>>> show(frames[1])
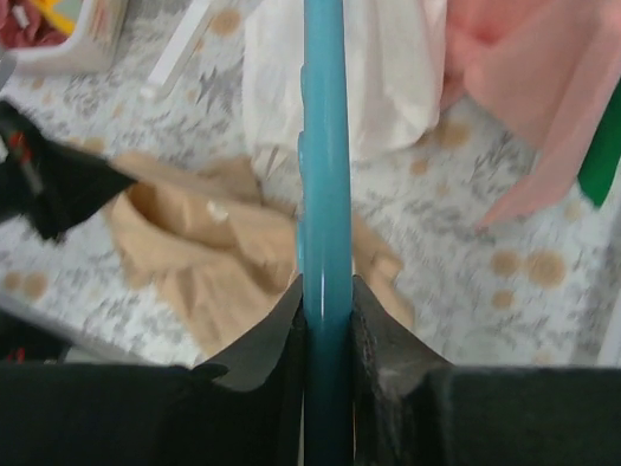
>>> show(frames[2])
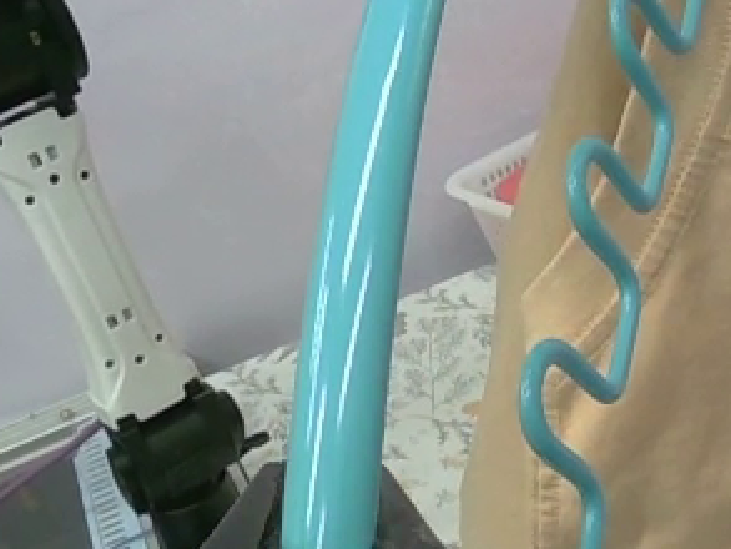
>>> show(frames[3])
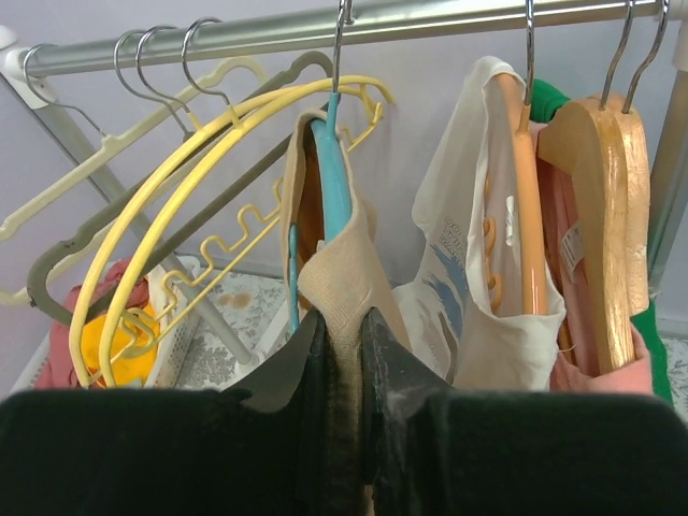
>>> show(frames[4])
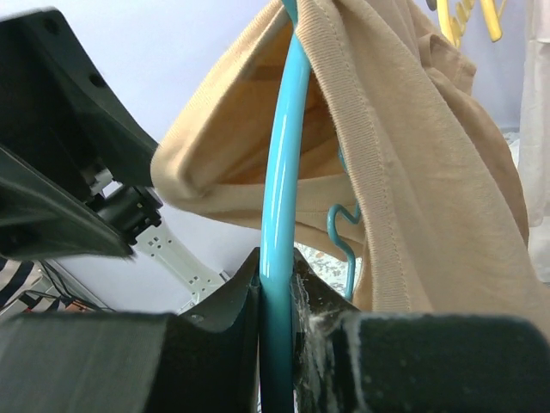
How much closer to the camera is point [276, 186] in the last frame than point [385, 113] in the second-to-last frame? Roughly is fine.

40 centimetres

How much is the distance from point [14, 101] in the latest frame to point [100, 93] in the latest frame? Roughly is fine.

about 4 centimetres

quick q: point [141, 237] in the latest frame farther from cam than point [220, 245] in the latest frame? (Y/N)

N

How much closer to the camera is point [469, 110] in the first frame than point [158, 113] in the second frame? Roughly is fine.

35 centimetres

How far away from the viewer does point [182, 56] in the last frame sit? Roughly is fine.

about 82 centimetres

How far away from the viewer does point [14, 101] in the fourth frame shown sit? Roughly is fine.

about 17 centimetres

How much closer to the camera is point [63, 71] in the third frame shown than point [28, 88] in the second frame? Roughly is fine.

20 centimetres

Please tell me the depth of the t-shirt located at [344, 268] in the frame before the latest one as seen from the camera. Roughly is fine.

about 14 centimetres

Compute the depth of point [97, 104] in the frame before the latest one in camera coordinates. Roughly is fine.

about 68 centimetres

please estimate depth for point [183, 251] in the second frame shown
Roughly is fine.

about 94 centimetres

